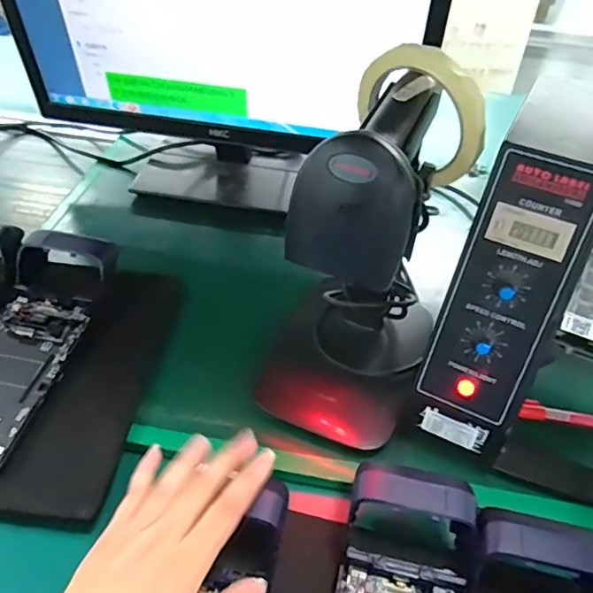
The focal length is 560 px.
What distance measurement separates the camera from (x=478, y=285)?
14.67 inches

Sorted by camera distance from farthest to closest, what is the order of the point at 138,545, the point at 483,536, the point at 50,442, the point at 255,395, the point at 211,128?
the point at 211,128, the point at 255,395, the point at 50,442, the point at 483,536, the point at 138,545

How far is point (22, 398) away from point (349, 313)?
0.27 metres

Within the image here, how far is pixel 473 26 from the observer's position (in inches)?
51.16

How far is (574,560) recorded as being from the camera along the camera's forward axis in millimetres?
337

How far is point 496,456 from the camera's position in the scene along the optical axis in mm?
412

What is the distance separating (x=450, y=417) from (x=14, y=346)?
1.162 ft

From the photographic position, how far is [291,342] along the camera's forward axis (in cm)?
48.8

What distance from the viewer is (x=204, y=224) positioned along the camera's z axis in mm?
677

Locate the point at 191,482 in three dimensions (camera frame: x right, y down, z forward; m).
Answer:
(-0.062, 0.111, 0.333)

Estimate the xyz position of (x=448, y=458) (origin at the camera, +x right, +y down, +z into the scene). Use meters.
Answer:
(0.115, 0.123, 0.426)

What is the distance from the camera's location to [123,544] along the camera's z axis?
0.31 meters

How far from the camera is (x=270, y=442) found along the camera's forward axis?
0.43 meters

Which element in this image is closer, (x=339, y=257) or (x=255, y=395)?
(x=339, y=257)

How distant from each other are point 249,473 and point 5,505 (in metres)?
0.18

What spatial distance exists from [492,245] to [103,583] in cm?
29.9

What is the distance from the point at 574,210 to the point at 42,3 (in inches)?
21.50

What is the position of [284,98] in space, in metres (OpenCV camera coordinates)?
(-0.015, -0.248, 0.703)

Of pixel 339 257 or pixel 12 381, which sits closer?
pixel 339 257

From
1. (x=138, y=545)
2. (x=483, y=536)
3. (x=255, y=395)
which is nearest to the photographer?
(x=138, y=545)

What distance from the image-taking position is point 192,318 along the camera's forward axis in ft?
1.70

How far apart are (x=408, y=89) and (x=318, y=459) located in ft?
0.89

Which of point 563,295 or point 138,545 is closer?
point 138,545
